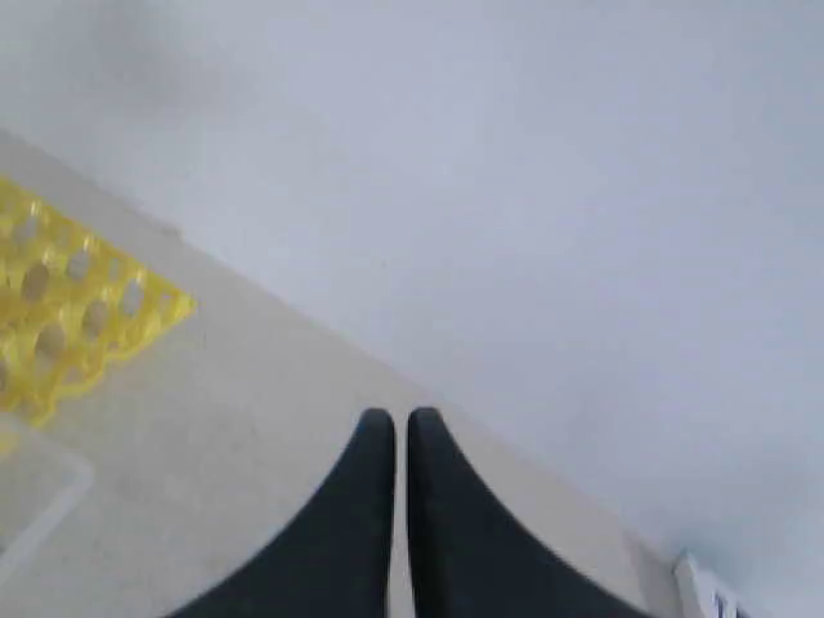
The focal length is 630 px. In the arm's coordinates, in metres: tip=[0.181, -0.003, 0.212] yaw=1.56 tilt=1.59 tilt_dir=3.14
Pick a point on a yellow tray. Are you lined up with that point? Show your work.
Yellow tray: pixel (71, 309)
Going straight down, the gripper lands: below the image
Error right in the image ≈ -0.148 m
Error up in the image ≈ 0.319 m
Image right, in the arm's axes = (cos(yaw), sin(yaw)) = (cos(1.56), sin(1.56)) = (0.011, 1.000)
Image up, in the arm's axes = (-sin(yaw), cos(yaw)) = (-1.000, 0.011)
Move = error right · image right + error up · image up = -0.148 · (0.011, 1.000) + 0.319 · (-1.000, 0.011) = (-0.321, -0.144) m
Goal = tip + move = (0.181, -0.003) + (-0.321, -0.144) = (-0.140, -0.147) m
Length of the move = √((-0.321)² + (-0.144)²) = 0.352 m
Lined up (within 0.02 m)? 0.352 ≥ 0.02, so no
